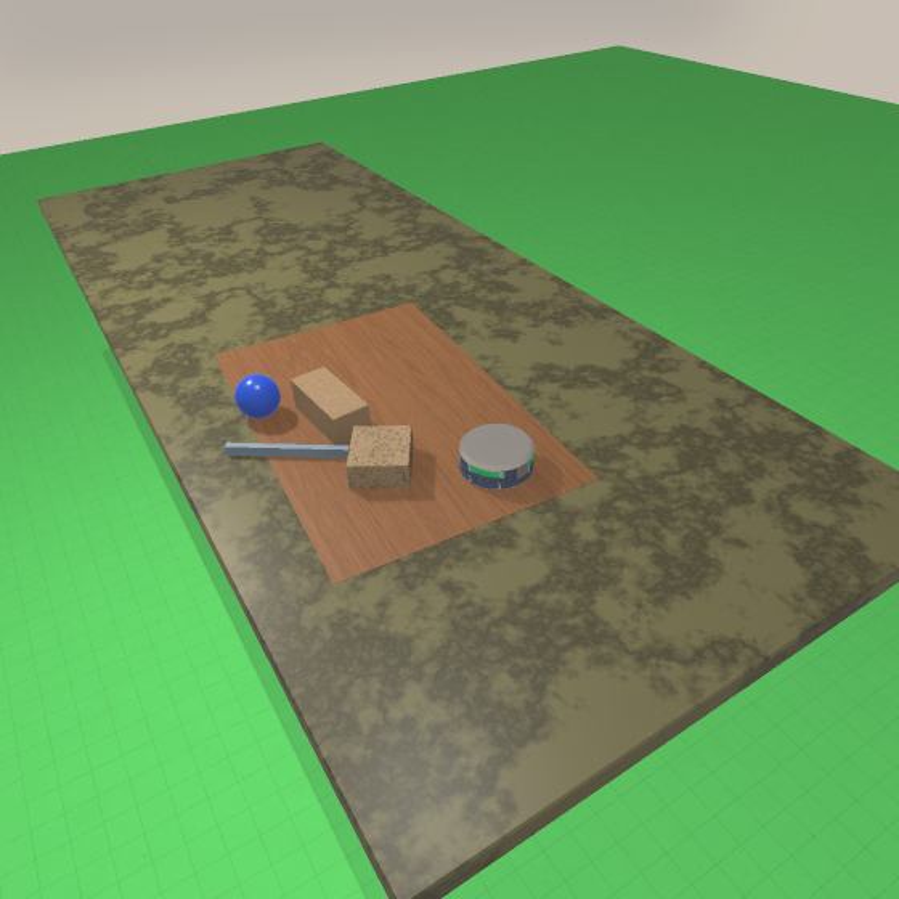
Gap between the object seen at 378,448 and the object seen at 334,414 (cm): 1.4 cm
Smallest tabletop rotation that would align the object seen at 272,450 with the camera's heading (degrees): 84 degrees
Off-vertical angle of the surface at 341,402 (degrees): 90 degrees
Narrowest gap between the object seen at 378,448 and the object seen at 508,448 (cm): 5.5 cm
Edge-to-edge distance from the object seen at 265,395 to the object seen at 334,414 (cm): 1.5 cm
